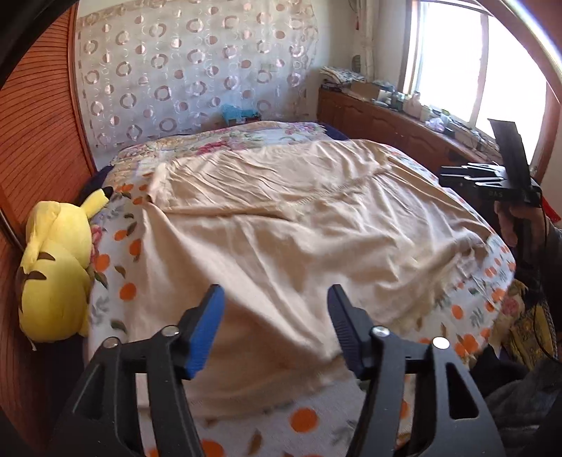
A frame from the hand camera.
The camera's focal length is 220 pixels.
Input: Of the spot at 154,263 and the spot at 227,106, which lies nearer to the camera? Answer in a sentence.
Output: Of the spot at 154,263 and the spot at 227,106, the lower depth value goes to the spot at 154,263.
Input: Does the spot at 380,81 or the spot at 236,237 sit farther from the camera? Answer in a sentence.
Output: In terms of distance to the camera, between the spot at 380,81 and the spot at 236,237 the larger belongs to the spot at 380,81.
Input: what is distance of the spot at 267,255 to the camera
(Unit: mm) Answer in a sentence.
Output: The camera is separated from the spot at 267,255 by 218 mm.
